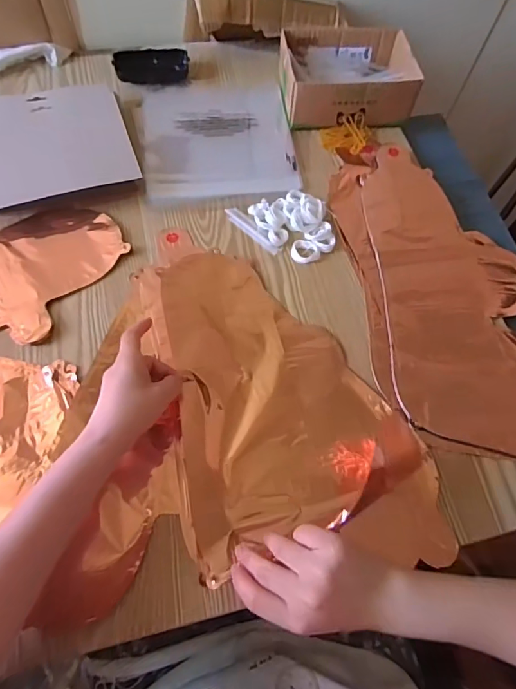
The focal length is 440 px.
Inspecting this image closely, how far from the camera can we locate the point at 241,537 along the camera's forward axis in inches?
16.05

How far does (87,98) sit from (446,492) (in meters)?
0.662

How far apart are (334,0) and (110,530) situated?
0.867 m

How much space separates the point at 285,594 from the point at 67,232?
0.467 metres

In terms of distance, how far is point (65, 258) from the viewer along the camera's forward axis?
52.8cm

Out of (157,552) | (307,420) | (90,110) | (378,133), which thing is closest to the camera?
(157,552)

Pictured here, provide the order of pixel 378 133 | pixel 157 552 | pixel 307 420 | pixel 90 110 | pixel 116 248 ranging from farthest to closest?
pixel 378 133 → pixel 90 110 → pixel 116 248 → pixel 307 420 → pixel 157 552

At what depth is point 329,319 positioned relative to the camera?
52.2 centimetres

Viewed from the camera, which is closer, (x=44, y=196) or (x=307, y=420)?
(x=307, y=420)

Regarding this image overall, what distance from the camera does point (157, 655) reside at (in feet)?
1.664

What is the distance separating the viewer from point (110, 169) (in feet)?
1.894

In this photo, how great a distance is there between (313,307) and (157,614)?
1.148 ft

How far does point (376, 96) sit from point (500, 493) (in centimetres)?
53.3

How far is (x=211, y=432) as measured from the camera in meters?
0.451

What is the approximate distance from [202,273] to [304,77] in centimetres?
35.2

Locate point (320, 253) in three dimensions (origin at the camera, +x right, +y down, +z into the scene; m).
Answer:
(0.079, -0.115, 0.558)

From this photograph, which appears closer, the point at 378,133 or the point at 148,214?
the point at 148,214

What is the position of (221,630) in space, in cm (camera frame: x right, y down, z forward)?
(-4.3, 33.5, 51.8)

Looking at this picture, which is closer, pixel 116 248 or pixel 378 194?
pixel 116 248

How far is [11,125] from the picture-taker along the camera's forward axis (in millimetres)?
579

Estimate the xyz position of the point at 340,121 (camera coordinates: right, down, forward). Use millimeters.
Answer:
(119, -324, 643)

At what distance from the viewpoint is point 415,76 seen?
2.032 ft

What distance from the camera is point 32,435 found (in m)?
0.435
